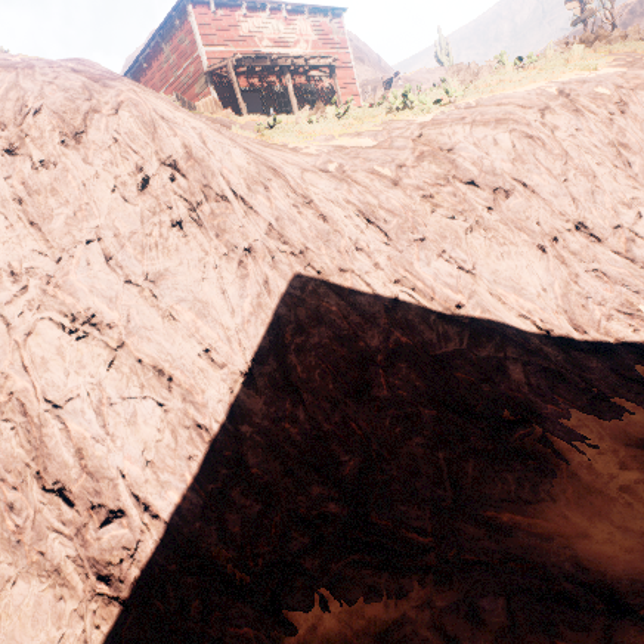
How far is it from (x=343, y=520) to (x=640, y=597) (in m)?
2.22

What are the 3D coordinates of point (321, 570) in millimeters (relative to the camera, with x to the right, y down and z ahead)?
(-17, 2182, 4012)

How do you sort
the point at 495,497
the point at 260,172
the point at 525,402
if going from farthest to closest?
1. the point at 260,172
2. the point at 525,402
3. the point at 495,497

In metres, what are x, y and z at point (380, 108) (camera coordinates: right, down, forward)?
(1.17, -4.50, 10.62)

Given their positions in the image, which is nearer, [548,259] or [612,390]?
[612,390]

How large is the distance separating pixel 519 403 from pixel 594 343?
1807mm

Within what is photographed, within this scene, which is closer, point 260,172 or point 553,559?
point 553,559

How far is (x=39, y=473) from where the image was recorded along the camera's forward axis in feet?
13.6

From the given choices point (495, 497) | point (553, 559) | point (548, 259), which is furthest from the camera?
point (548, 259)

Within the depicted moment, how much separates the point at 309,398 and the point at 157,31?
24277 mm

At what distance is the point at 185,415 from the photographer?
15.8 feet

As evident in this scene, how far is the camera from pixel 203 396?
498 centimetres

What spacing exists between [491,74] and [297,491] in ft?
39.3

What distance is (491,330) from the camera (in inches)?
251

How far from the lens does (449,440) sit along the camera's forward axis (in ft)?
16.9

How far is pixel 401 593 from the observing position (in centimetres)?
381

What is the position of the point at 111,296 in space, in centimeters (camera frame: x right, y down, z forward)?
(-244, -29, 525)

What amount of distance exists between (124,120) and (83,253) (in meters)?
2.11

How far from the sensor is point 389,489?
4606mm

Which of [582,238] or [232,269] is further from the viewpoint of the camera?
[582,238]

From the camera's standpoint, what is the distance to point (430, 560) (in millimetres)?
4025

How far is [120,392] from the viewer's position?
4.73 metres

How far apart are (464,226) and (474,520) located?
430cm
